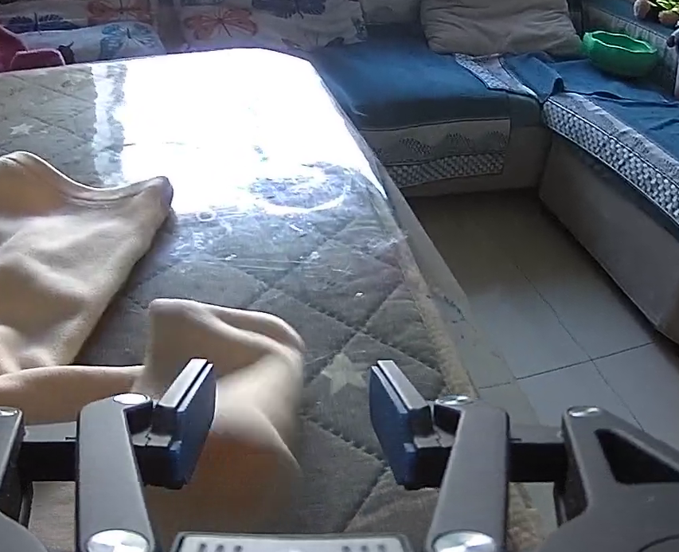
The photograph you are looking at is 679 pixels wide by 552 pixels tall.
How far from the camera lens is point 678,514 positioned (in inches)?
2.33

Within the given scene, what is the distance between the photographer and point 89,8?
1.513m

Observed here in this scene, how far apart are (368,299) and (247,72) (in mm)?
348

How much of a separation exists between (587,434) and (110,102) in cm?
48.9

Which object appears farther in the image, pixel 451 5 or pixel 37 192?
pixel 451 5

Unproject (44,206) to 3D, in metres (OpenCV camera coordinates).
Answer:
(-0.174, -0.039, 0.316)

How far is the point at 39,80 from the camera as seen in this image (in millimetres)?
517

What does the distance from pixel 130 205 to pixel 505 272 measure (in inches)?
48.05

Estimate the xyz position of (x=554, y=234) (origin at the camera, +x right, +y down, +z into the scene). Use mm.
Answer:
(598, -107, 1561)

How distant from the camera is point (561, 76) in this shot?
1.511 m

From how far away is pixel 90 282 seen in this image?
0.877ft

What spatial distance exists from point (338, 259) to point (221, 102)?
0.792 ft

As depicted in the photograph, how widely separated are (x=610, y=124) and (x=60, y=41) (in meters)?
1.492

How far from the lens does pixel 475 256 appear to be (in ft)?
4.806

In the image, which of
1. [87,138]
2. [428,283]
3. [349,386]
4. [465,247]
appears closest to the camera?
[349,386]

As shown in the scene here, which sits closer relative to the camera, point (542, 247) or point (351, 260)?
point (351, 260)

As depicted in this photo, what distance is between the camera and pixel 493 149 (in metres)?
1.539

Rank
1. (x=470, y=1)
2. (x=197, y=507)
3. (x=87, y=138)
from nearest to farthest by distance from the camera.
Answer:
(x=197, y=507) → (x=87, y=138) → (x=470, y=1)

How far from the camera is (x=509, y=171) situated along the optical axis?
1.594 m

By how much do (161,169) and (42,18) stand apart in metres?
1.464

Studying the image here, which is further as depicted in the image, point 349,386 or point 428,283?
point 428,283

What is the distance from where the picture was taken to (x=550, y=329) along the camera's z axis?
49.71 inches

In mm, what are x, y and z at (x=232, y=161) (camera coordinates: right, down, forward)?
(-73, -79, 396)
